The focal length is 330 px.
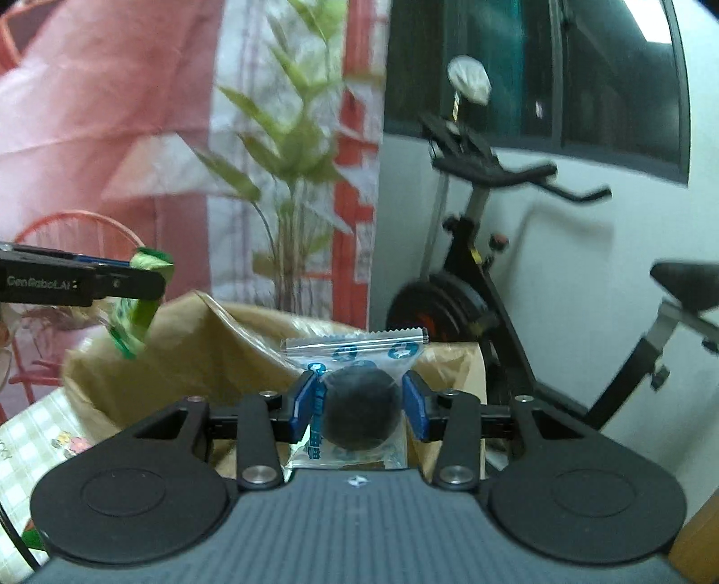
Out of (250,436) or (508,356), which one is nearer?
(250,436)

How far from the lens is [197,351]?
1.089 ft

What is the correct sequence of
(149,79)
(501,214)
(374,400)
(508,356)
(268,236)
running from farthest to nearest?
(501,214) → (508,356) → (268,236) → (149,79) → (374,400)

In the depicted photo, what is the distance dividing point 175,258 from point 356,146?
452 millimetres

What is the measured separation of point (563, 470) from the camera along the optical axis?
1.97 inches

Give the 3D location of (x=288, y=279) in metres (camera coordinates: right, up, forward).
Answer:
(-0.150, 0.039, 0.733)

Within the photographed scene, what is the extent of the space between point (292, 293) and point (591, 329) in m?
0.830

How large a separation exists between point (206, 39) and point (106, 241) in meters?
0.436

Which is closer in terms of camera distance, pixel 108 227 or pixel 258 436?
pixel 258 436

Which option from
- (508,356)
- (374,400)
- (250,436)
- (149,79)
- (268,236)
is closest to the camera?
(250,436)

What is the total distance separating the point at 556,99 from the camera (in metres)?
0.856

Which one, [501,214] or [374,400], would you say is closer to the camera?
[374,400]

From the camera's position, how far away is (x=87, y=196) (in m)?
0.456

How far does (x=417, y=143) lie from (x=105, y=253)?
3.576 feet

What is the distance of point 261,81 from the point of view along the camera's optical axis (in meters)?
0.546

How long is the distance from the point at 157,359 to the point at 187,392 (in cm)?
5.9

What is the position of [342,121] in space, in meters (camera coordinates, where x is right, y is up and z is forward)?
(-0.030, 0.378, 0.656)

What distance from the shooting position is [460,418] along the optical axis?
7.9 cm

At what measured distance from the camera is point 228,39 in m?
0.475

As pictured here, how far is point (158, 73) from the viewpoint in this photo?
0.439 meters

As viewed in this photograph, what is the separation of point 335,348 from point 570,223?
3.198 feet

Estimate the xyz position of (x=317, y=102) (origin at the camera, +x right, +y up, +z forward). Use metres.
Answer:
(-0.080, 0.407, 0.616)

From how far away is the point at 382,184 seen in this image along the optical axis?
1.225m
